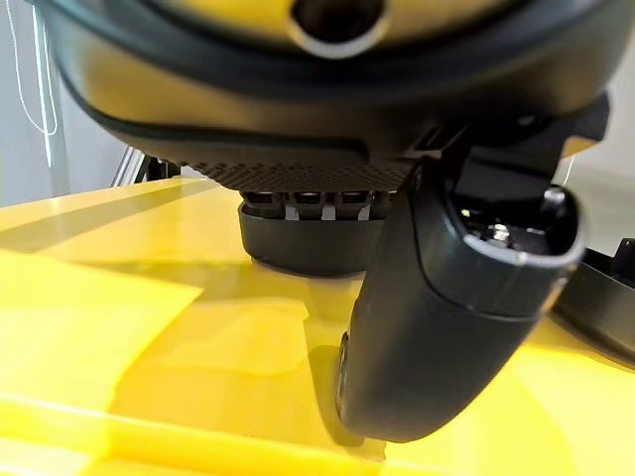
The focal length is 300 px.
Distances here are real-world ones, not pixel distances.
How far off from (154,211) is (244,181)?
0.218 metres

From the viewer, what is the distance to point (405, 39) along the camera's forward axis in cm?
4.4

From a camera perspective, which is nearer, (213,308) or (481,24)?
(481,24)

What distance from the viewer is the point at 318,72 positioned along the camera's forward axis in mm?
48

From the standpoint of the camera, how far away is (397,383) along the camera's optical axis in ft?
0.218

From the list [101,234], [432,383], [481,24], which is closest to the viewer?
[481,24]

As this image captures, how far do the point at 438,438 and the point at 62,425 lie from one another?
0.124m

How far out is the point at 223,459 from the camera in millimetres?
95

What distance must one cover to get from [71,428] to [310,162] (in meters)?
0.114

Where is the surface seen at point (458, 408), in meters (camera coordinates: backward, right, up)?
(-0.068, 0.028, -0.035)

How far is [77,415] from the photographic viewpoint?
0.320ft

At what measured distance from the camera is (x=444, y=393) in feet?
0.213

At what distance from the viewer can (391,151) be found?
0.208ft

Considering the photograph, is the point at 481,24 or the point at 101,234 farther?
the point at 101,234

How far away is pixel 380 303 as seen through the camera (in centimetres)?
6.6

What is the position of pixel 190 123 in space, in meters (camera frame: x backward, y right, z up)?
(-0.056, -0.026, 0.024)

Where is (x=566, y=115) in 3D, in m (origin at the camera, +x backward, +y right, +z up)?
(-0.051, 0.040, 0.023)

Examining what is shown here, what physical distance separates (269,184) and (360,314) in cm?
5.1

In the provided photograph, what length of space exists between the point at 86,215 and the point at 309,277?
0.603 ft

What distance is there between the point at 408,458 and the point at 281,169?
0.095m

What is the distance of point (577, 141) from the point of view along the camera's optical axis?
2.13 inches

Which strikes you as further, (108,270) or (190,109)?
(108,270)

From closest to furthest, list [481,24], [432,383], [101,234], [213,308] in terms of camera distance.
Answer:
[481,24] < [432,383] < [213,308] < [101,234]
